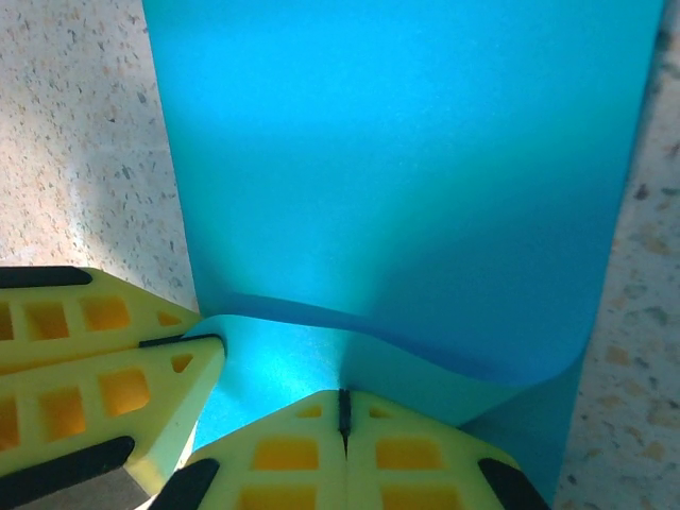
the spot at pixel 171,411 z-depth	92 millimetres
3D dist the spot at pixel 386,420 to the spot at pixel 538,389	27 millimetres
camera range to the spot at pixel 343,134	77 millimetres
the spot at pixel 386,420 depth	76 millimetres
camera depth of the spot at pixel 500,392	71 millimetres
